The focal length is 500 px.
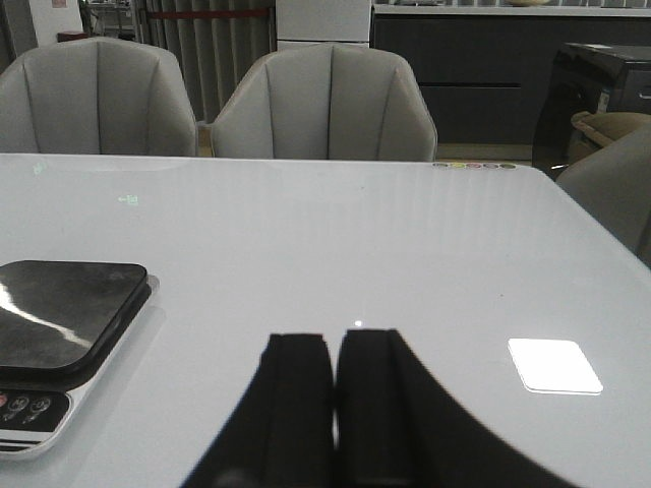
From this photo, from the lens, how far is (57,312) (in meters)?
0.39

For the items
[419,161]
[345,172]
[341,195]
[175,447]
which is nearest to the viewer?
[175,447]

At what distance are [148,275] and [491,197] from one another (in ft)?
1.61

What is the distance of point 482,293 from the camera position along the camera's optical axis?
497 millimetres

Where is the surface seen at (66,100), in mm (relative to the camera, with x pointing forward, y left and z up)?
(1135, 575, 297)

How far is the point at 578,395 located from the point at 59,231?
0.58 metres

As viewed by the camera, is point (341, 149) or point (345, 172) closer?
point (345, 172)

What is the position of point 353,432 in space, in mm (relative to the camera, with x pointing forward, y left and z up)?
(79, -5, -32)

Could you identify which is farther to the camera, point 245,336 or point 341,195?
point 341,195

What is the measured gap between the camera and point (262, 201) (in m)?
0.71

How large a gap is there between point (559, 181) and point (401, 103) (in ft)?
1.25

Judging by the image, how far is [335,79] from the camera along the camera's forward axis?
3.707ft

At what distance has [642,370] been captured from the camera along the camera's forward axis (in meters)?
0.40

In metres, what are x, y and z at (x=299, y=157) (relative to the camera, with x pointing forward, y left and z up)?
(1.160, 0.053, 0.174)

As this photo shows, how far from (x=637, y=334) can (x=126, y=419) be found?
0.42m

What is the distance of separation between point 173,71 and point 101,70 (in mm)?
171

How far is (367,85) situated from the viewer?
3.601 ft

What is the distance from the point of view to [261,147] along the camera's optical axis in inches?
44.34

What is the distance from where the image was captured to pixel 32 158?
89.0 cm

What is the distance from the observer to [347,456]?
7.4cm

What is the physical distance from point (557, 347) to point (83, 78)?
1.12 meters

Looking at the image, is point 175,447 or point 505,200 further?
point 505,200

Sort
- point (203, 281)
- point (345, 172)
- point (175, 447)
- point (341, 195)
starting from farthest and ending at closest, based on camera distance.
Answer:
point (345, 172) → point (341, 195) → point (203, 281) → point (175, 447)
